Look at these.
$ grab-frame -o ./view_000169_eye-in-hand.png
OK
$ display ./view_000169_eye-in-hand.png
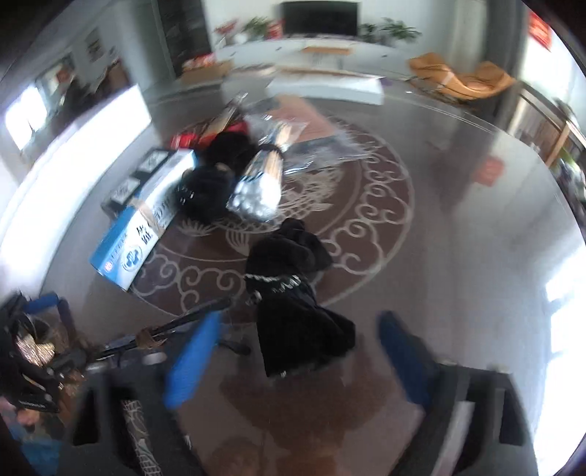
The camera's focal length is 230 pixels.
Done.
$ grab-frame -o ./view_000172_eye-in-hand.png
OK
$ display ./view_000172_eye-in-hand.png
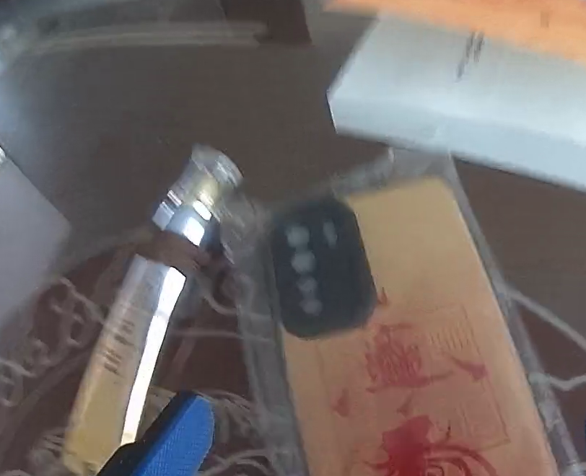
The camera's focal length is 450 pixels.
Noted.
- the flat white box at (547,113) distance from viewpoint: 16.3 cm
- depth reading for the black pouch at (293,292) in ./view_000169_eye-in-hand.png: 12.8 cm
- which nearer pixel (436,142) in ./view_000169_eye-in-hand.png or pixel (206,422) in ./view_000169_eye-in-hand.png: Pixel (206,422) in ./view_000169_eye-in-hand.png
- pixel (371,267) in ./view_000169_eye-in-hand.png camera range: 17.0 cm
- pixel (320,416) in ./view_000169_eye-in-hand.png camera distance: 11.7 cm
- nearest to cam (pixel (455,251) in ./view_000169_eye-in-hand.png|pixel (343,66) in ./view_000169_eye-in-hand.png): Pixel (455,251) in ./view_000169_eye-in-hand.png
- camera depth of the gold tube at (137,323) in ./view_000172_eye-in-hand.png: 16.9 cm
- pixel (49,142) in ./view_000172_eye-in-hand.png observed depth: 28.5 cm
